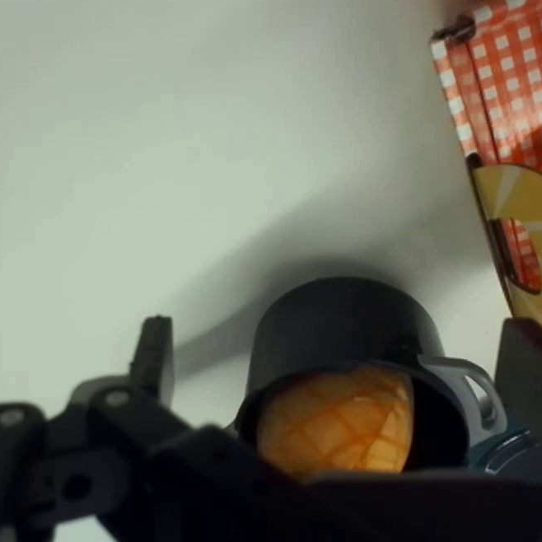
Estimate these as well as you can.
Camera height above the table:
32 cm
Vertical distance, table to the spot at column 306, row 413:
8 cm
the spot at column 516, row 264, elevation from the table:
10 cm
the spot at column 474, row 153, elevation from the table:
10 cm
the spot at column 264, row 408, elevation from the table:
7 cm
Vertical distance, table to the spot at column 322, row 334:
7 cm
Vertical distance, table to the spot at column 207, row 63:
0 cm
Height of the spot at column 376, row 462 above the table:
10 cm
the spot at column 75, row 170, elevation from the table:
0 cm
